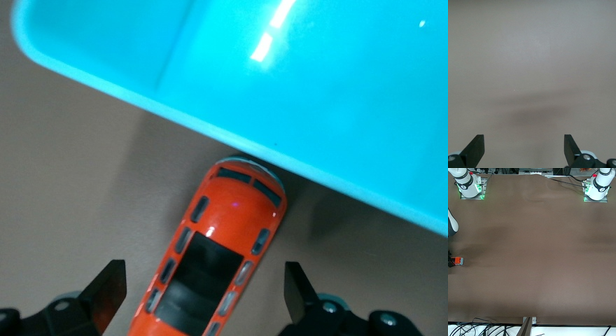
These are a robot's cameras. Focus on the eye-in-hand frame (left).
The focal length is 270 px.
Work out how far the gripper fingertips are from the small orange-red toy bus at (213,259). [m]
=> 0.029 meters
